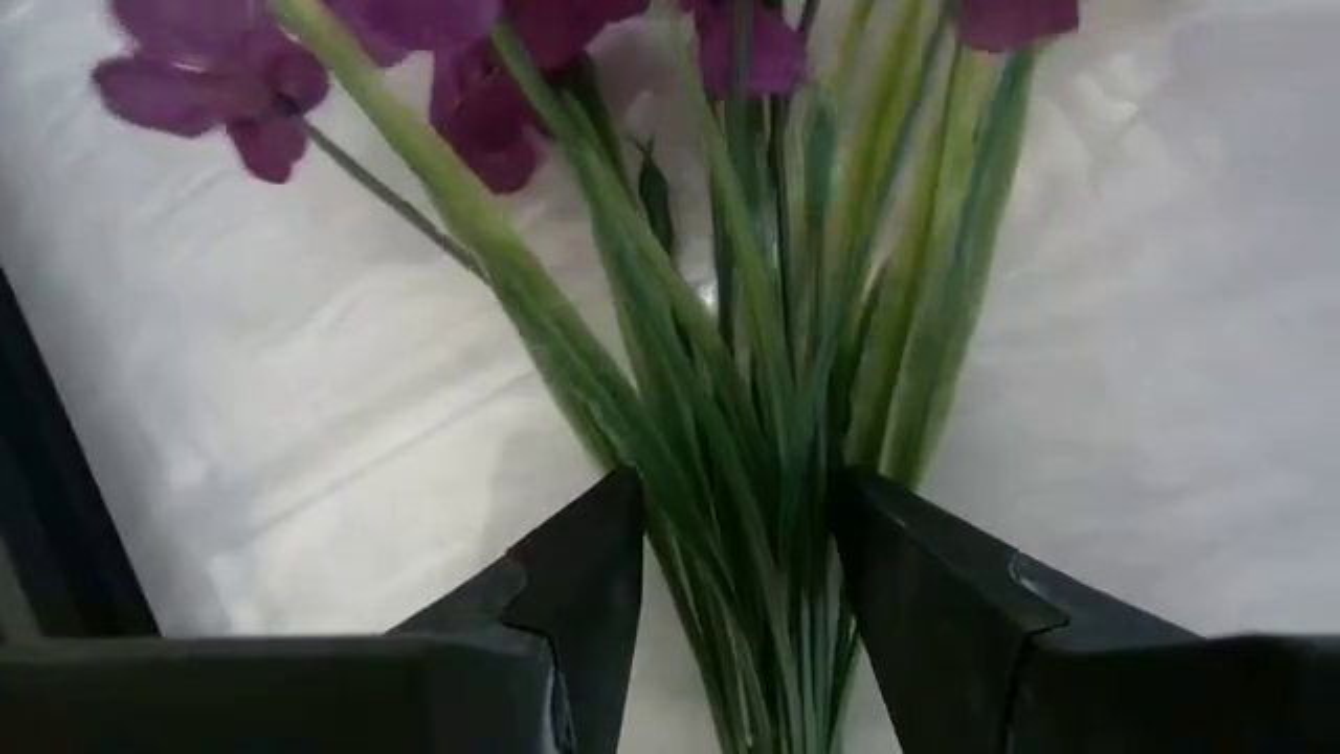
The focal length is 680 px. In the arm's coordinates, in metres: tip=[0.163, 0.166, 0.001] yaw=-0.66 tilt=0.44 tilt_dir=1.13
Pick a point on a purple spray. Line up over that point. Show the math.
Purple spray: pixel (482, 84)
Going straight down, the gripper lands at: (739, 500)
Gap right in the picture ≈ -0.043 m
Gap up in the picture ≈ 0.070 m
Picture right, in the arm's axes = (cos(yaw), sin(yaw)) = (cos(-0.66), sin(-0.66)) = (0.790, -0.613)
Picture up, in the arm's axes = (-sin(yaw), cos(yaw)) = (0.613, 0.790)
Move = gap right * picture right + gap up * picture up = -0.043 * (0.790, -0.613) + 0.070 * (0.613, 0.790) = (0.009, 0.082) m
Goal = tip + move = (0.163, 0.166) + (0.009, 0.082) = (0.172, 0.248) m
Length of the move = sqrt(0.009^2 + 0.082^2) = 0.082 m
Lined up before the move (within 0.02 m)? 0.082 >= 0.02, so no
